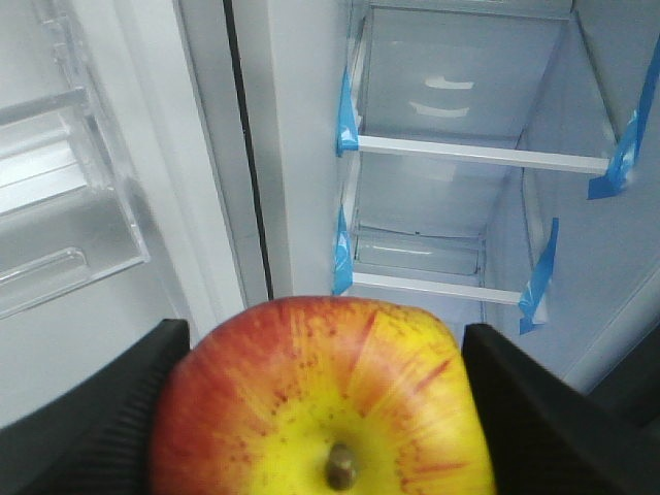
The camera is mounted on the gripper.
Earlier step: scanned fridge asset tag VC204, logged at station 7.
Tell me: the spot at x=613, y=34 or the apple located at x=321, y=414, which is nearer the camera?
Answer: apple located at x=321, y=414
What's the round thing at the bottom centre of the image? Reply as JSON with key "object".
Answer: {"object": "red and yellow apple"}
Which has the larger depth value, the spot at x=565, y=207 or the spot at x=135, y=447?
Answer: spot at x=565, y=207
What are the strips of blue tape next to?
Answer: The blue tape strips are next to the ends of the fridge shelves.
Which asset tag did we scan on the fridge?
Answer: The fridge asset tag scanned was VC204.
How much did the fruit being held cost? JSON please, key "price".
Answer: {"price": "can't tell from the photo"}
